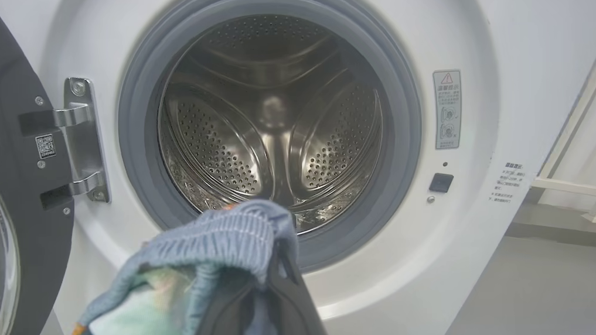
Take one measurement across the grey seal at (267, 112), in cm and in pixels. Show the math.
Actual size ≈ 30.3 cm
Endpoints: (126, 69), (418, 158)
Size in the image = √((418 - 126)² + (158 - 69)²) = 305 px
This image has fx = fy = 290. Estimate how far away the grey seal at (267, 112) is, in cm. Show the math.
Distance from the camera = focal length × actual size / size in the image = 290 × 30.3 / 305 = 28.8 cm
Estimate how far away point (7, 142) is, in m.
0.21
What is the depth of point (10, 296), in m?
0.17
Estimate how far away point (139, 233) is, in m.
0.35
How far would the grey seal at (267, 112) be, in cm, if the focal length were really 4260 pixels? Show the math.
Distance from the camera = focal length × actual size / size in the image = 4260 × 30.3 / 305 = 423.2 cm
